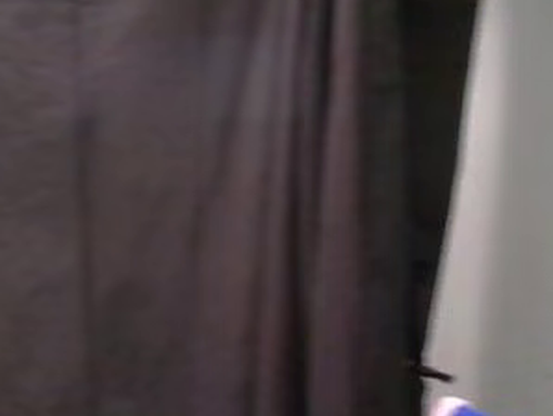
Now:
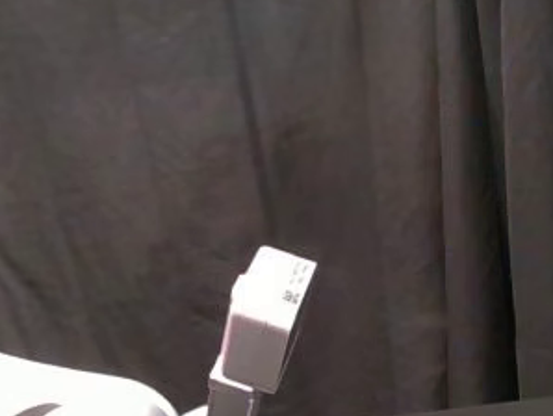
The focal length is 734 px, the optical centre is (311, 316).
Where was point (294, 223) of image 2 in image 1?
[115, 391]
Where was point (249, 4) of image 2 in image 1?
[101, 192]
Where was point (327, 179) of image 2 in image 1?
[151, 357]
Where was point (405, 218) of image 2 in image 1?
[219, 403]
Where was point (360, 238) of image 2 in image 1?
[175, 415]
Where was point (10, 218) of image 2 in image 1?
out of view
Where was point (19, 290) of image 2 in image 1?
out of view
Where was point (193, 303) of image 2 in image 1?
out of view
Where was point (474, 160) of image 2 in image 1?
[285, 364]
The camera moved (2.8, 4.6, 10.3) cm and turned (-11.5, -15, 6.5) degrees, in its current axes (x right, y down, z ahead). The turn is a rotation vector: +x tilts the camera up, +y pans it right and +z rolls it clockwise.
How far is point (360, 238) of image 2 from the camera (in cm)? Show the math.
In image 1: (175, 415)
Lens distortion: small
With the camera's turn undone = (175, 415) rotated by (11.5, 15, -6.5) degrees = (373, 270)
Disparity in y = 270 - 238 = 32 px
Pixels from centre = 270 - 316 = -46 px
Depth = (focal length * move down - pixels from centre * move ahead) / disparity = (734 * 4.6 - (-46) * 10.3) / 32 = (3376.4 - (-473.8)) / 32 = 3850.2 / 32 = 120.3 cm
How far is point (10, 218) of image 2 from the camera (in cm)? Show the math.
In image 1: out of view, so can't triangulate
Estimated depth ~ 129.2 cm
